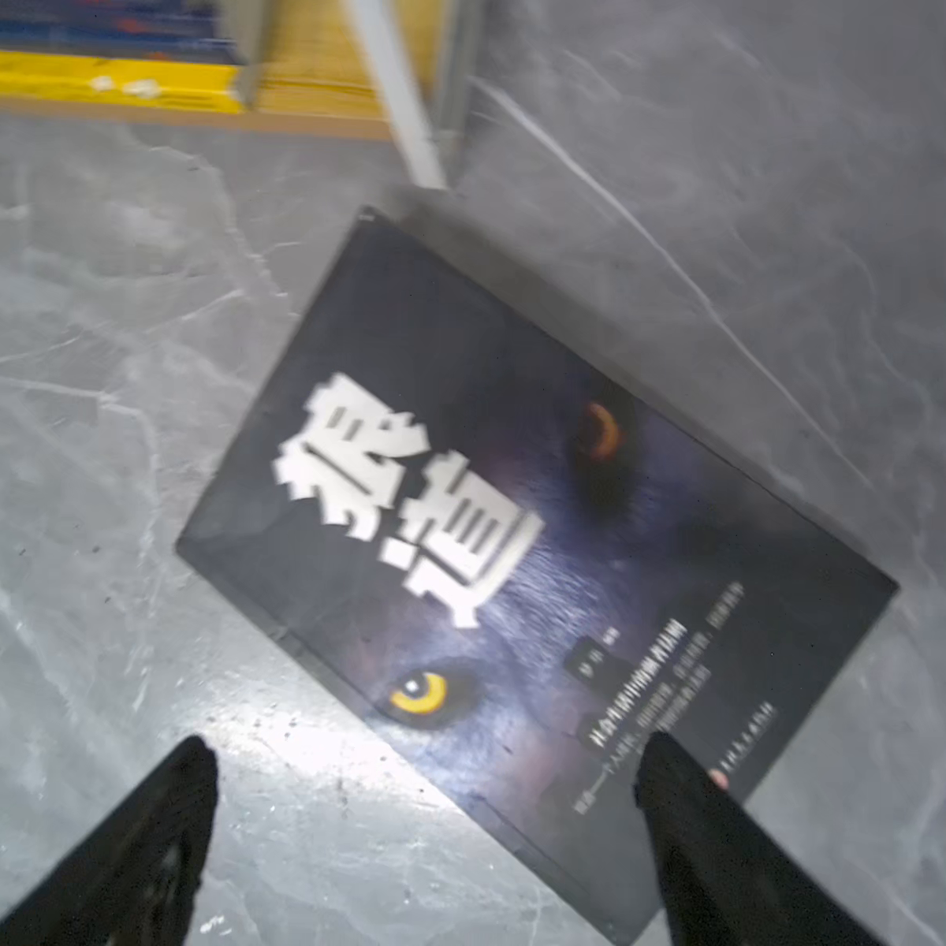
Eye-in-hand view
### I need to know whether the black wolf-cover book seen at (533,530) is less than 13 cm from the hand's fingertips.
yes

